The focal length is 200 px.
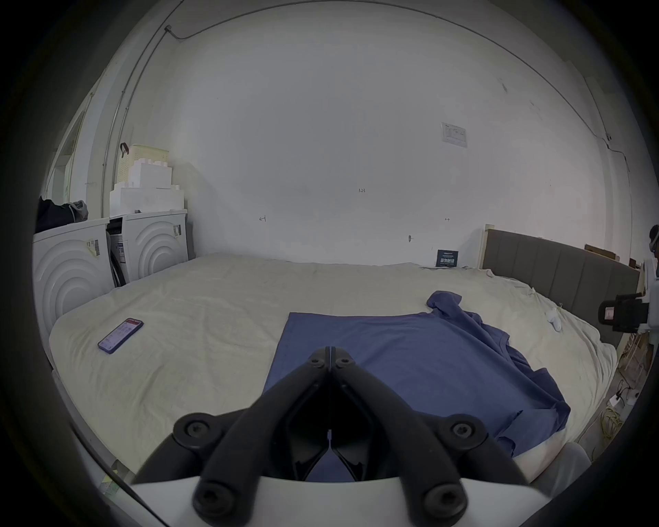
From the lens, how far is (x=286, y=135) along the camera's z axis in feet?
3.537

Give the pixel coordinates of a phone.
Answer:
(120,334)

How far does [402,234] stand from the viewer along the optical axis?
119.9 centimetres

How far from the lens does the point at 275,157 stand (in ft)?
3.679

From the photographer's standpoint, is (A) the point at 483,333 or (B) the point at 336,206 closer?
(A) the point at 483,333

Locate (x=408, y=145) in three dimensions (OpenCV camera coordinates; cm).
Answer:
(51.0, -77.3, 105.0)

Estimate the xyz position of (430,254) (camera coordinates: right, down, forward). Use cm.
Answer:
(68.5, -6.3, 121.8)

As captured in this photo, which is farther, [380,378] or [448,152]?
[448,152]

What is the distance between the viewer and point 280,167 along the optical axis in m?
1.137

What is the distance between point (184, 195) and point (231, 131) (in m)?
0.624

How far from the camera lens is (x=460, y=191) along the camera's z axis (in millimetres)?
1097

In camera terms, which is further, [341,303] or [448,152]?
[448,152]

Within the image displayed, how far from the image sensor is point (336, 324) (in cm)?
50.4

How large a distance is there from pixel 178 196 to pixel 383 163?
56.65 inches

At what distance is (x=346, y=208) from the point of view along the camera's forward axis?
46.49 inches

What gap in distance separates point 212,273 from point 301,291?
0.483 metres

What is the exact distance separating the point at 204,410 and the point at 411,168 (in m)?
1.426

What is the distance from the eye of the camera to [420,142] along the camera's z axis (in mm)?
1037
